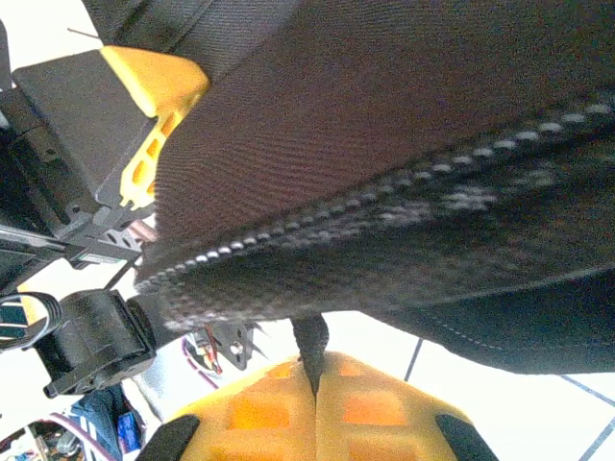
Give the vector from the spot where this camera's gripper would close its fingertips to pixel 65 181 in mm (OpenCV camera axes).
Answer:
(-96, -55, 53)

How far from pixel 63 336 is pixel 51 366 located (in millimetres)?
25

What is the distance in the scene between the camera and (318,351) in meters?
0.09

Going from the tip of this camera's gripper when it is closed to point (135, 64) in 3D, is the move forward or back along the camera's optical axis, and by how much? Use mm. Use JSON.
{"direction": "forward", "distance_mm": 53}

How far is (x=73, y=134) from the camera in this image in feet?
0.46

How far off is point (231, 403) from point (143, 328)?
0.34m

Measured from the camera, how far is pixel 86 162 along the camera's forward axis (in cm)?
13.8

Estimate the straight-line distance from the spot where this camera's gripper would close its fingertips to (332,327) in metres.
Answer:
0.21

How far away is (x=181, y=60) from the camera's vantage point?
0.541 feet

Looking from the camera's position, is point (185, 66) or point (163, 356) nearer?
point (185, 66)

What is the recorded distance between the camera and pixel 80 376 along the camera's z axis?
31.6 cm

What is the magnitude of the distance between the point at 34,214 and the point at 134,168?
0.133ft

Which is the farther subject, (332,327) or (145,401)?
(145,401)

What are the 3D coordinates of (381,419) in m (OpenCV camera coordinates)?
(0.014, 0.035, 0.072)

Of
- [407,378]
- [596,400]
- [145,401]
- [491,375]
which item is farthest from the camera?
[145,401]

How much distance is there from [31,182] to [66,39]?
1.414ft

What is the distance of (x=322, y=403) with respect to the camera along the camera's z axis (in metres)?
0.07

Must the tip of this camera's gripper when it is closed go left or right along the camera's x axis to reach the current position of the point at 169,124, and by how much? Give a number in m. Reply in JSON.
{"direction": "left", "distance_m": 0.057}

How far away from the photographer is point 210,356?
1.473 ft

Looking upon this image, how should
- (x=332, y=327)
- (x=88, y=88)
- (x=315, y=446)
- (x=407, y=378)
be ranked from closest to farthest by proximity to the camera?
(x=315, y=446) < (x=88, y=88) < (x=407, y=378) < (x=332, y=327)

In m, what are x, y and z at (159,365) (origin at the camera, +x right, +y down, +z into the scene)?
(-0.231, 0.205, 0.592)

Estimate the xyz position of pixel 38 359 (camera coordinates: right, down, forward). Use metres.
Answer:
(-0.226, 0.105, 0.316)

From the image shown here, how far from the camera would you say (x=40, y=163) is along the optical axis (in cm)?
14.5

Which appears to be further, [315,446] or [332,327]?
[332,327]

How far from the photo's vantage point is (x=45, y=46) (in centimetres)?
47.8

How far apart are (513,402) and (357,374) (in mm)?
192
